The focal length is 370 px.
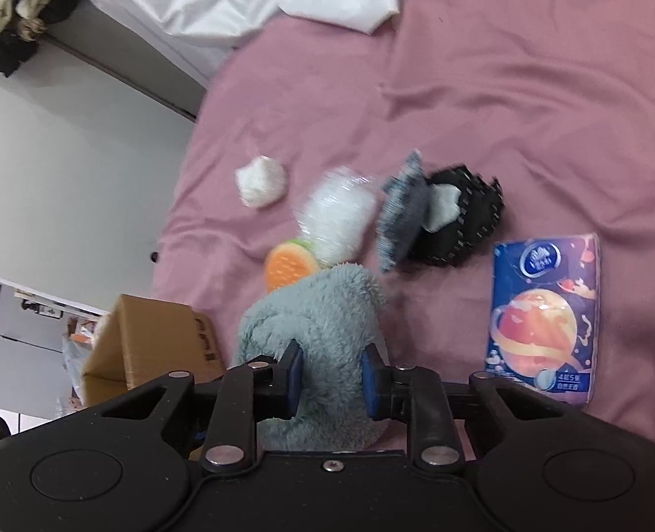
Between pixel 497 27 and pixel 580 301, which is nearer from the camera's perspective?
pixel 580 301

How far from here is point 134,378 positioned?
23.5 cm

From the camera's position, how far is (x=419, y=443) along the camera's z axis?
0.062 m

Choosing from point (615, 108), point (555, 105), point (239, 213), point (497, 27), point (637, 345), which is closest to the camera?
point (637, 345)

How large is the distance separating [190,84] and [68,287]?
91.2 cm

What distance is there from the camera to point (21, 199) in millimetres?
938

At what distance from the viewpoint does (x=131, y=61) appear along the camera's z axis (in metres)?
1.138

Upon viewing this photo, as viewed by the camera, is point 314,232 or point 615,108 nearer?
point 615,108

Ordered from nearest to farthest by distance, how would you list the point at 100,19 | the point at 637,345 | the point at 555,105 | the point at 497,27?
the point at 637,345 < the point at 555,105 < the point at 497,27 < the point at 100,19

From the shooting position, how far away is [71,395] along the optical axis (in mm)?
1872

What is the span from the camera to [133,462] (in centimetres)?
5.0

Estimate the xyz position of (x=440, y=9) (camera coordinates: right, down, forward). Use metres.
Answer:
(0.097, -0.222, 0.250)

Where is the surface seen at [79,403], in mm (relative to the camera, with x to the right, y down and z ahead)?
(-1524, 847, 1763)

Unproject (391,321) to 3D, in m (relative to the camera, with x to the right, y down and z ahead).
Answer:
(0.037, 0.032, 0.208)

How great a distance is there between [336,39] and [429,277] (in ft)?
0.947

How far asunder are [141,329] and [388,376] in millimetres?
242

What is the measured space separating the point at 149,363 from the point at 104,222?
3.938 ft

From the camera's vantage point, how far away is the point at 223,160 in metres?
0.417

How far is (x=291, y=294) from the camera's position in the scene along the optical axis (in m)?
0.156

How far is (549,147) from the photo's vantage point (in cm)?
16.4

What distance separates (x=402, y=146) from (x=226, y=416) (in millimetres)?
218

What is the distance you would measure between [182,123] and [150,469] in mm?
1691

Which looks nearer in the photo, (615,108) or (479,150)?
(615,108)
